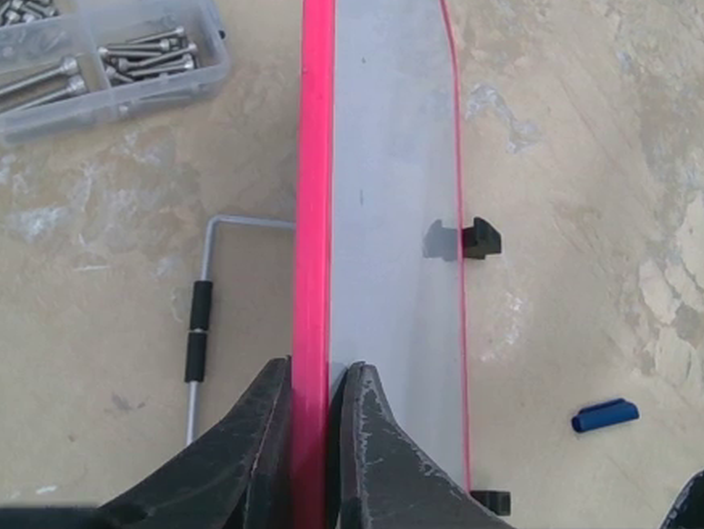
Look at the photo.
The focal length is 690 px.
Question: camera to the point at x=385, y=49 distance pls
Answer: 19.2 centimetres or so.

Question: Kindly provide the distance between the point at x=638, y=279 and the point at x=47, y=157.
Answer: ~37.2 centimetres

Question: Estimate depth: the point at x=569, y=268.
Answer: Depth: 44.5 centimetres.

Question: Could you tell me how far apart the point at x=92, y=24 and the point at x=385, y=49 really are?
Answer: Close to 26.6 centimetres.

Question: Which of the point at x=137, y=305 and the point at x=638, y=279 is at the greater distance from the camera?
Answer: The point at x=638, y=279 lies farther out.

